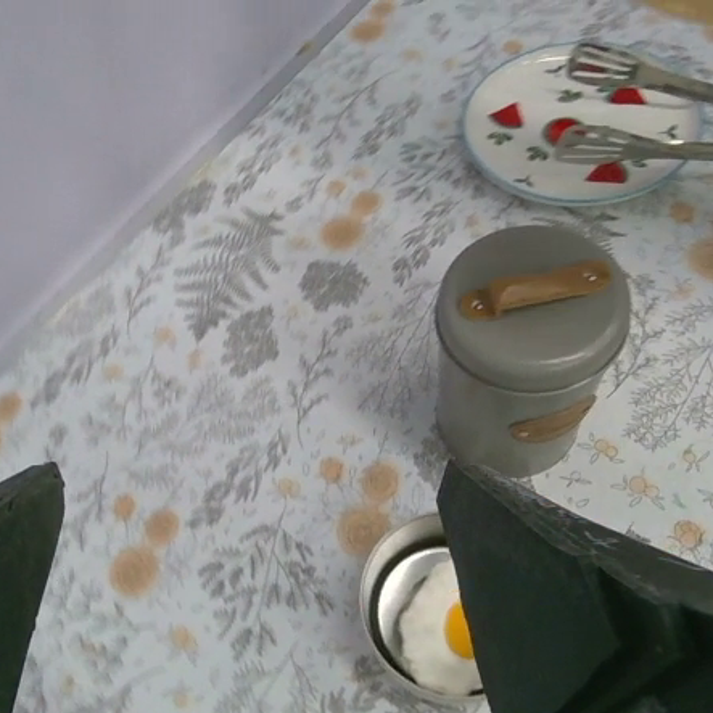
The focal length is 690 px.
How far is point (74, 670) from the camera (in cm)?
51.6
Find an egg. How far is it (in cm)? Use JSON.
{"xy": [427, 630], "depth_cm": 42.8}
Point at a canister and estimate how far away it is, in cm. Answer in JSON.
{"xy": [525, 370], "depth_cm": 38.1}
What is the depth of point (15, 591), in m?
0.12
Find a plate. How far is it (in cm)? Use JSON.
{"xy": [493, 153], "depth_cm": 64.4}
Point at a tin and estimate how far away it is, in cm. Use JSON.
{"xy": [380, 564], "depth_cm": 45.9}
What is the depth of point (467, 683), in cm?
43.2
